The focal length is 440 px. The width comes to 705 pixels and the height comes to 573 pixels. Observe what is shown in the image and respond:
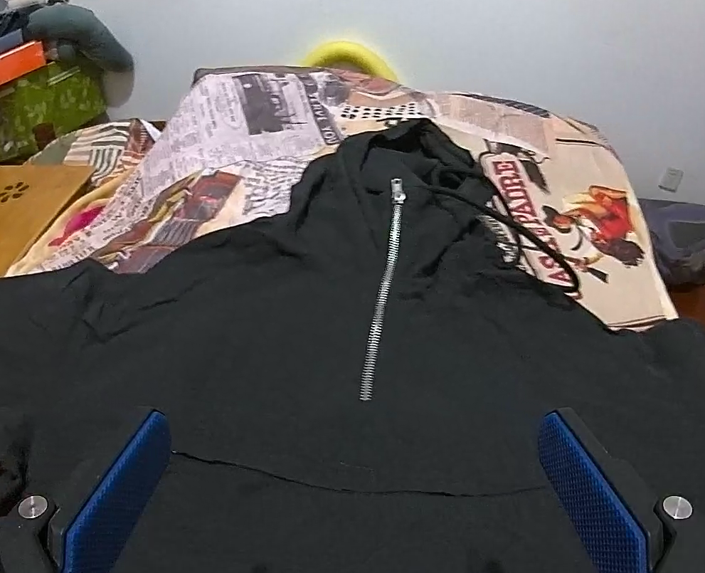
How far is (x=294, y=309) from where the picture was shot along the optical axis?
34.1 centimetres

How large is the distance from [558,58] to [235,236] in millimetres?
1310

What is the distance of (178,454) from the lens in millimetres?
243

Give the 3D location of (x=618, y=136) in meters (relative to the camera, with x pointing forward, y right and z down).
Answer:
(1.293, 0.947, -0.536)

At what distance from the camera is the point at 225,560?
190 millimetres

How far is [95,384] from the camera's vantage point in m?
0.28

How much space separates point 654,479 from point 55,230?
76.7 centimetres

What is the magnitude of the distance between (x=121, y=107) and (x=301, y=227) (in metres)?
1.66

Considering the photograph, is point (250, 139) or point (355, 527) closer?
point (355, 527)

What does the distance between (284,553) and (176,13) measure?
1679 millimetres

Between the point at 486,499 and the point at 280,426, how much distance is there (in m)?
0.14

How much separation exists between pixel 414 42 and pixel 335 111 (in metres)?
0.81

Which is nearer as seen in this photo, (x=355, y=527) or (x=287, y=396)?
(x=355, y=527)

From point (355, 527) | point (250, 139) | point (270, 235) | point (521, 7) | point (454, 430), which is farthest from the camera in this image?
point (521, 7)

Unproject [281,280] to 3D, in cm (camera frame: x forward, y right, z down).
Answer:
(36.1, -5.9, -0.5)

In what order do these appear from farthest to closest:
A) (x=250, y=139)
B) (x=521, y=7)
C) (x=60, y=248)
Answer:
(x=521, y=7) > (x=250, y=139) > (x=60, y=248)

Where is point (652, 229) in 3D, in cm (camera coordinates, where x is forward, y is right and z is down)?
(116.8, 96.3, -18.5)

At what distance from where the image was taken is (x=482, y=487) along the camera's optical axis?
236 mm

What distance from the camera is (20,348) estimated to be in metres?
0.30

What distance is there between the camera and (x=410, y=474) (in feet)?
0.81

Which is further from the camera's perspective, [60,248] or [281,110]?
[281,110]

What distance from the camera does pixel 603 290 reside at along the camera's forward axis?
0.46 meters

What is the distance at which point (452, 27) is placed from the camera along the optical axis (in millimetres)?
1199
